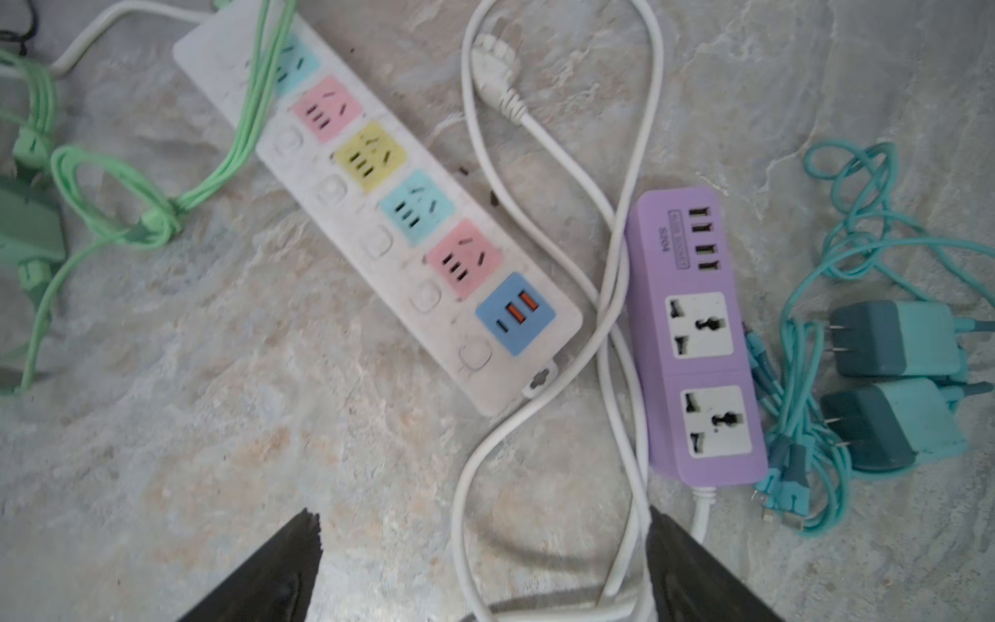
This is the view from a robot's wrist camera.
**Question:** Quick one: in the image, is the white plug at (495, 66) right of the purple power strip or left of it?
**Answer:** left

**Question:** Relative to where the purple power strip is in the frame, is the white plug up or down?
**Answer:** up

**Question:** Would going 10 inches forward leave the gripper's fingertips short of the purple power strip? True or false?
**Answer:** False

